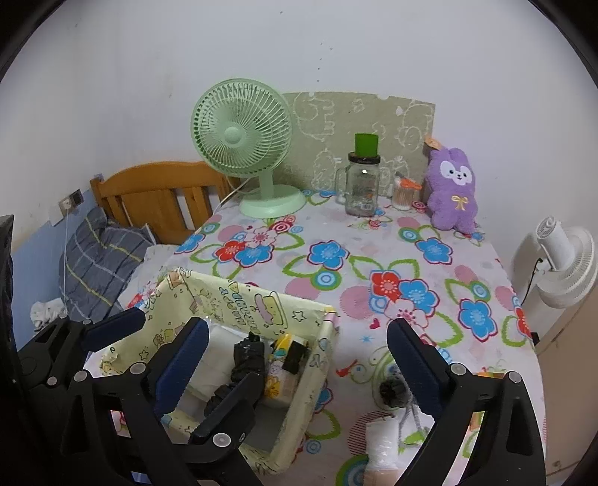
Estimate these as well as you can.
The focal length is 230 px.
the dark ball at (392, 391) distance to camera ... 19.1 centimeters
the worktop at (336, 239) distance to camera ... 44.7 centimeters
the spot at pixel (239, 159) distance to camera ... 41.5 centimeters
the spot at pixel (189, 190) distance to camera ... 72.8 centimeters
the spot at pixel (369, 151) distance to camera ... 42.8 centimeters
